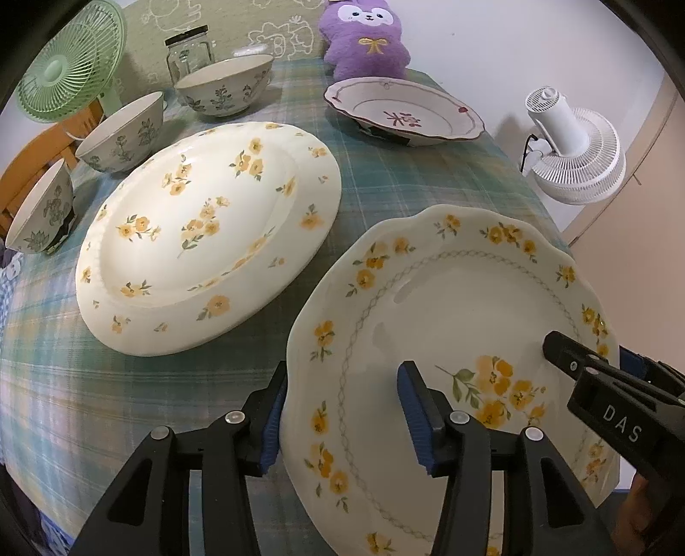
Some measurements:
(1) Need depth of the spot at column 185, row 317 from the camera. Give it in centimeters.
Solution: 10.4 centimeters
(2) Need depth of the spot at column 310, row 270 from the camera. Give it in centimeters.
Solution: 15.6 centimeters
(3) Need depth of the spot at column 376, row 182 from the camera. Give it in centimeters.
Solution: 19.4 centimeters
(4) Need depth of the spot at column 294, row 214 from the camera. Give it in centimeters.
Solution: 13.3 centimeters
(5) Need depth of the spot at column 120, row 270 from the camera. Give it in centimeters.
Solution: 13.1 centimeters
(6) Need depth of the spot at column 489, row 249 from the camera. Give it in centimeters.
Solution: 14.5 centimeters
